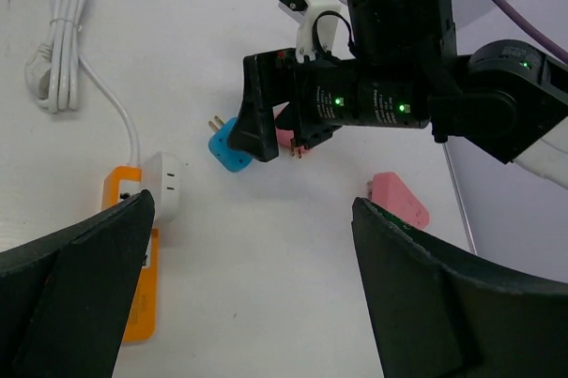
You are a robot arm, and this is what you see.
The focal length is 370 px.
The blue plug at (233, 159) is the destination. Which way should the orange power strip at (122, 183) be pushed: left or right?
Answer: right
What camera-frame translation would place the orange power strip at (122, 183) exactly where the white plug adapter at (161, 167) is (left/right, up/down, forward/back)? I need it in centimetres.
Answer: right: 4.7; up: 1.6; back: 3.0
